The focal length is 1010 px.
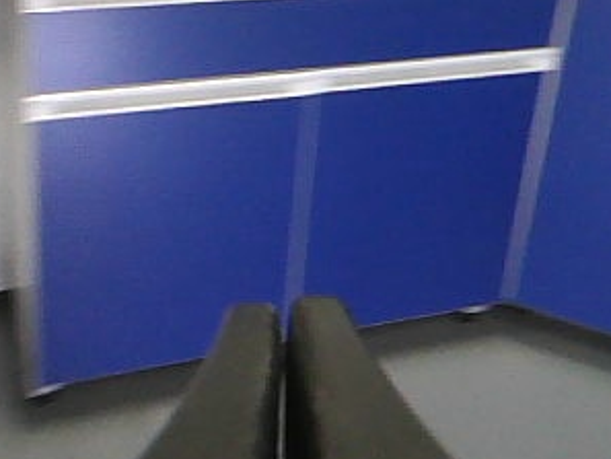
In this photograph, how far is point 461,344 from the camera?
1.789m

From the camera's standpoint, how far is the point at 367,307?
66.13 inches

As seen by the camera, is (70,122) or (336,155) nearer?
(70,122)

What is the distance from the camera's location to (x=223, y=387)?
96mm

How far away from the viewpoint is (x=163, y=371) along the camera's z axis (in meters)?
1.679

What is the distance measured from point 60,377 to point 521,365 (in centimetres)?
75.8

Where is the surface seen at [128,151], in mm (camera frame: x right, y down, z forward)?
(-241, -106, 1375)

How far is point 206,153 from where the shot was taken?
1.421m

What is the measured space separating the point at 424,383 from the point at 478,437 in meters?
0.137

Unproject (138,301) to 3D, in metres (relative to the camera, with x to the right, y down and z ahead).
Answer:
(-0.244, 0.105, 1.504)

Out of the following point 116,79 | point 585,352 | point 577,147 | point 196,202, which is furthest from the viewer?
point 585,352

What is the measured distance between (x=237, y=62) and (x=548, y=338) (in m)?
0.803

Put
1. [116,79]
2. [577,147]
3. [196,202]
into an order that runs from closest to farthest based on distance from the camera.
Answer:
[116,79] < [196,202] < [577,147]

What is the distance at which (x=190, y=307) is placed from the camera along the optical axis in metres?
1.546

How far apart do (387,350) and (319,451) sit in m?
1.694

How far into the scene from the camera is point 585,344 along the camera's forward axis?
180.9 centimetres

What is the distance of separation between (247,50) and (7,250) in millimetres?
630

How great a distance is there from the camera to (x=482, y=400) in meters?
1.666

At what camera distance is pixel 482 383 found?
170.3 cm

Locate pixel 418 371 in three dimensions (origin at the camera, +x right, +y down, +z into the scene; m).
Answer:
(0.186, 0.232, 1.720)

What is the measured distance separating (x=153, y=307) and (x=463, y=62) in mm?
589

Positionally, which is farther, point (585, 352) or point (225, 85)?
point (585, 352)

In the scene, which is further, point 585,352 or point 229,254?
point 585,352
